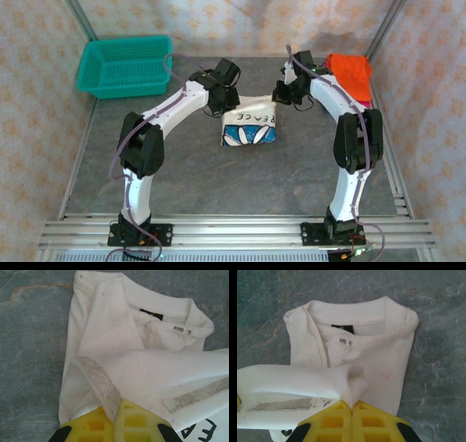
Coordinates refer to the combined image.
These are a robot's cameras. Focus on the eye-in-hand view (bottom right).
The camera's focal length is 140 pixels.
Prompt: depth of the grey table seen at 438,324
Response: 153 mm

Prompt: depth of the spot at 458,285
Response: 141 mm

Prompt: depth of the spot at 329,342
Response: 209 mm

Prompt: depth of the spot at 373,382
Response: 179 mm

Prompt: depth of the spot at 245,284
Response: 324 mm

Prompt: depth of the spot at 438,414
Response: 162 mm

